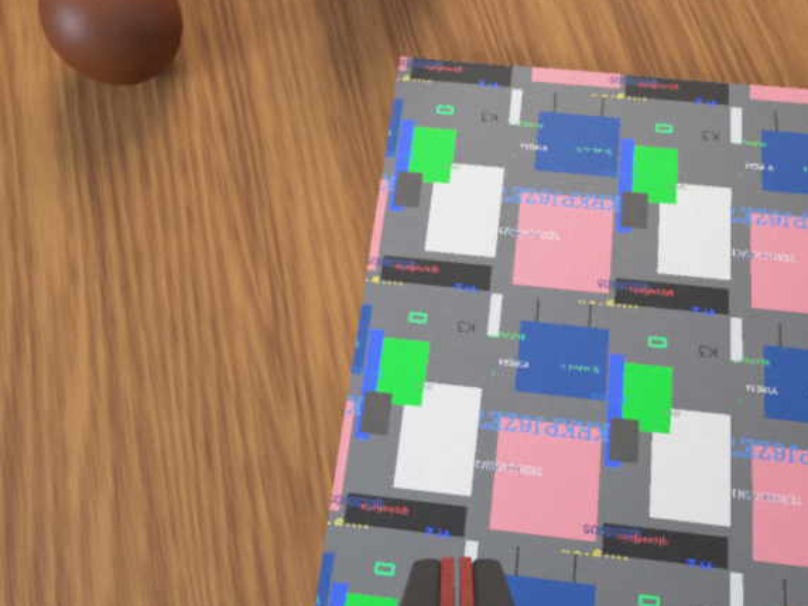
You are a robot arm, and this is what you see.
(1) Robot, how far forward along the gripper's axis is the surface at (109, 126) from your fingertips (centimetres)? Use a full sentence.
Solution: The remaining forward travel before the fingers are even with the surface at (109, 126) is 13.9 centimetres.
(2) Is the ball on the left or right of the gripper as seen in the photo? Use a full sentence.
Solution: From the hand's current position, the ball is to the left.
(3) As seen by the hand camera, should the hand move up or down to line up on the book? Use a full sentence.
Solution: From the wrist cam's viewpoint, getting the tool on the book means going up.
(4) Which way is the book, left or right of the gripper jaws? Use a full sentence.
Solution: To bring the tool in line with the book, nudge it right.
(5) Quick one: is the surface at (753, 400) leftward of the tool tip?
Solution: no
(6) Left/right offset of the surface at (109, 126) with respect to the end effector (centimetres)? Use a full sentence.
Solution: Laterally, the surface at (109, 126) lies away from the gripper tips by 11.9 centimetres left.
